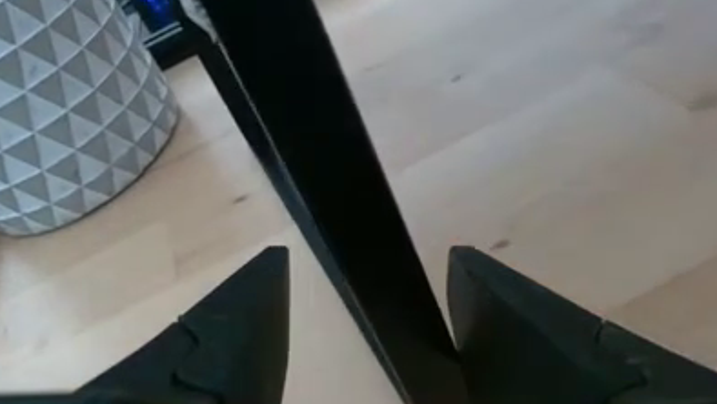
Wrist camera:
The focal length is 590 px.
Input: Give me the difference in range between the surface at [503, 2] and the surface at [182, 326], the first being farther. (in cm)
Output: 23.0 centimetres
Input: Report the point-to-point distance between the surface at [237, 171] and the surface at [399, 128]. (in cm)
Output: 8.0 centimetres
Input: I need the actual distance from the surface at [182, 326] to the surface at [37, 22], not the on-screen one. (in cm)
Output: 22.8 centimetres
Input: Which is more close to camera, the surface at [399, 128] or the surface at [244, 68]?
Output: the surface at [244, 68]
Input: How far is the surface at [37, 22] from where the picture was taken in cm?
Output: 24.4 centimetres
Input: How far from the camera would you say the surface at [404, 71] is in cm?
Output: 28.8 centimetres
